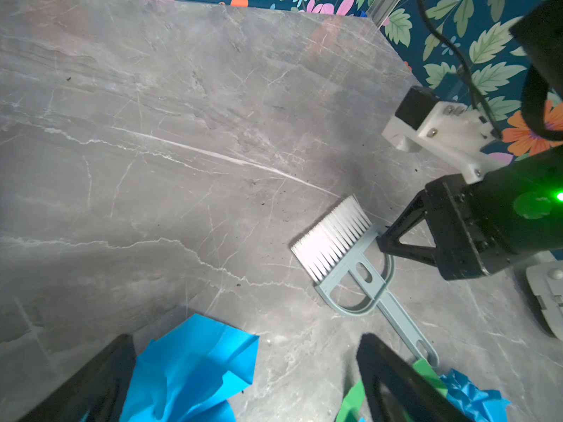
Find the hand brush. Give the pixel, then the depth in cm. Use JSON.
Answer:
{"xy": [334, 248], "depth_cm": 24.8}

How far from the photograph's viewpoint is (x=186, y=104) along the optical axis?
0.774 feet

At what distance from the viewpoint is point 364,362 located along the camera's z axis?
0.095 metres

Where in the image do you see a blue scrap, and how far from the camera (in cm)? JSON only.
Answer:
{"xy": [191, 361], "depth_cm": 15.0}

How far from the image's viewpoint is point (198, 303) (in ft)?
0.559

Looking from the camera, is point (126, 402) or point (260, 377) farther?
point (260, 377)

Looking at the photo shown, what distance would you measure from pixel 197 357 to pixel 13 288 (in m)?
0.122

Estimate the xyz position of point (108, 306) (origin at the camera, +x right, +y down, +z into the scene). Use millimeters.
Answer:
(-117, 60, 143)

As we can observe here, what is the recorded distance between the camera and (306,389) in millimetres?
184

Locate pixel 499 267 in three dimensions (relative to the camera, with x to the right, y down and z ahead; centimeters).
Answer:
(13.9, 3.4, 17.4)

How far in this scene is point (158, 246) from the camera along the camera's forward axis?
172 mm

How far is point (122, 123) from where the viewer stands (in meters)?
0.196

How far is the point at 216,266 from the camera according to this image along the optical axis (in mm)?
187

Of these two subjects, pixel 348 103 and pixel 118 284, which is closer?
pixel 118 284

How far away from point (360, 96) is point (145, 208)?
13.96 inches

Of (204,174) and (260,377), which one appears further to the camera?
(204,174)

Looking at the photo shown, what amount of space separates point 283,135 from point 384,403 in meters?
0.246

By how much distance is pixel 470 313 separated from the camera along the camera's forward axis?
0.300m

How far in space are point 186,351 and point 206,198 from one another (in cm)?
11.4
